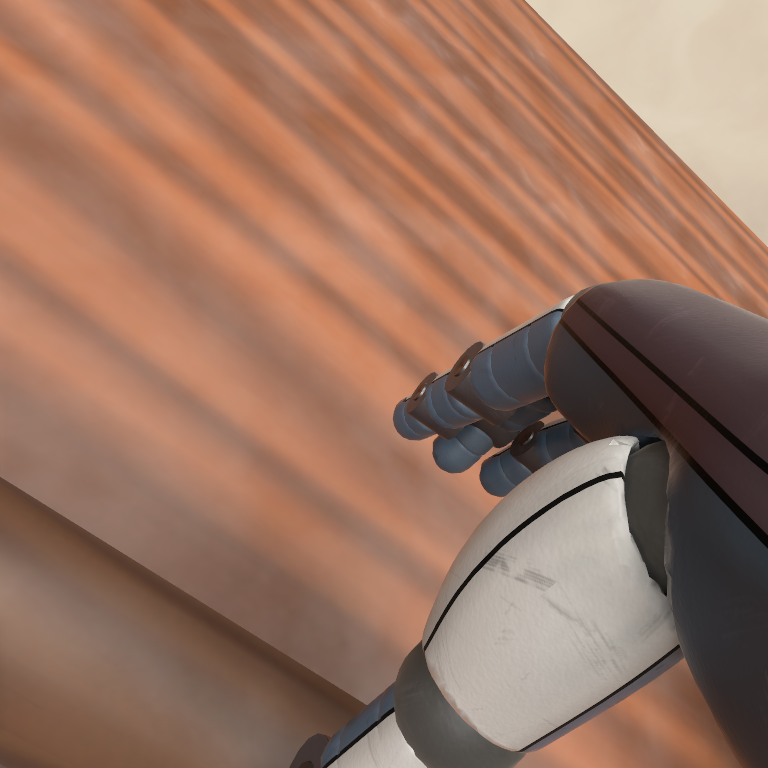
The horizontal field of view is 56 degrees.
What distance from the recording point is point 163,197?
9.97 inches

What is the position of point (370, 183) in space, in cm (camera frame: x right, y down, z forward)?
(-0.6, -9.4, 33.4)

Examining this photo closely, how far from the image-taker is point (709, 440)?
2.68 inches

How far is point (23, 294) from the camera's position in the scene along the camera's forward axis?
204 millimetres

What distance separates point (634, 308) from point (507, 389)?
1.71 inches

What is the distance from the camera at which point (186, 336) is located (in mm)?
231

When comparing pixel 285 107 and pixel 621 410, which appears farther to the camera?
pixel 285 107

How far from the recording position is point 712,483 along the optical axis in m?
0.064

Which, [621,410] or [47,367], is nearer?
[621,410]

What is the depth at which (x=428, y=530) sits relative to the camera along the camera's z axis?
253 mm

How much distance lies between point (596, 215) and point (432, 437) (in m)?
0.267

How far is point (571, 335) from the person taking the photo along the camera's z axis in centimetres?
10.6

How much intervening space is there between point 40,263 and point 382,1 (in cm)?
31.4

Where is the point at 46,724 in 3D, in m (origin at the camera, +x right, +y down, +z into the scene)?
(-0.060, 0.061, 0.128)

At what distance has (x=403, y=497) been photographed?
253 millimetres

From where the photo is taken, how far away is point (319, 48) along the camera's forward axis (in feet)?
1.197

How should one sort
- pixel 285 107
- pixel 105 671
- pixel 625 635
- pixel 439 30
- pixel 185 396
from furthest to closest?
1. pixel 439 30
2. pixel 285 107
3. pixel 185 396
4. pixel 105 671
5. pixel 625 635

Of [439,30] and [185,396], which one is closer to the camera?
[185,396]

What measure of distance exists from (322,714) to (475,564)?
88 millimetres

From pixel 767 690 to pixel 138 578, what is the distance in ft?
0.402

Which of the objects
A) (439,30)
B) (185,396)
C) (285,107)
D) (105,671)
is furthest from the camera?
(439,30)

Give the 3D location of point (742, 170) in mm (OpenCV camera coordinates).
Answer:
(1410, -840, 2817)

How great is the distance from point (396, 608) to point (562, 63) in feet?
1.648
